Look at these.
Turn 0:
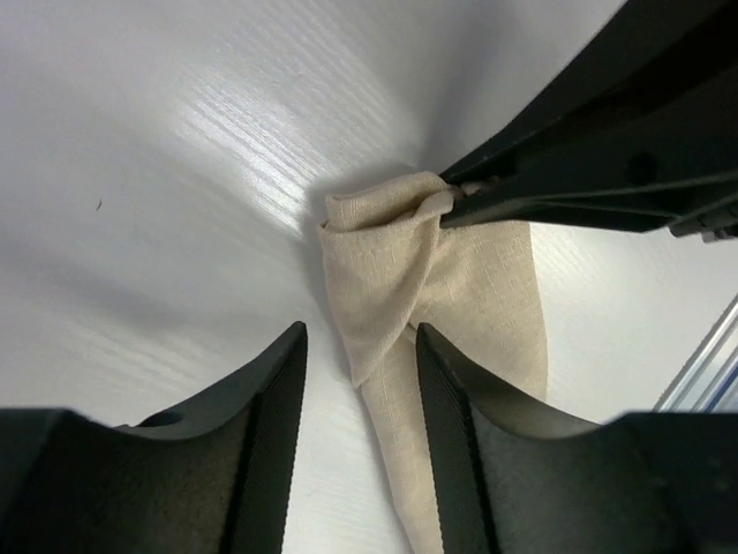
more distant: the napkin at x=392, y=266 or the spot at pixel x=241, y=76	the napkin at x=392, y=266
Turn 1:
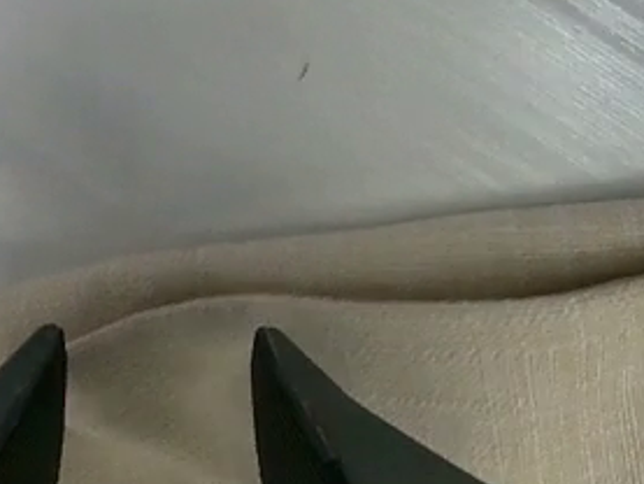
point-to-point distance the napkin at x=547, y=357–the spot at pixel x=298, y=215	48 millimeters
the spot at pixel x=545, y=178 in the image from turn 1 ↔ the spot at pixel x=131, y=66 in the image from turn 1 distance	72 millimeters
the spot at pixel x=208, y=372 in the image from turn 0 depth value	171 millimeters
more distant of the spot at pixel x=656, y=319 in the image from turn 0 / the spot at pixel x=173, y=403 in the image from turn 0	the spot at pixel x=656, y=319 in the image from turn 0
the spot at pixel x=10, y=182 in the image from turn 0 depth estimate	127 millimeters
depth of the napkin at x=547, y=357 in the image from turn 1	157 millimeters
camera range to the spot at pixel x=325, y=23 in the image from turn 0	149 millimeters
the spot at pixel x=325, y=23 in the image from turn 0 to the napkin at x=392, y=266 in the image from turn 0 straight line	86 millimeters
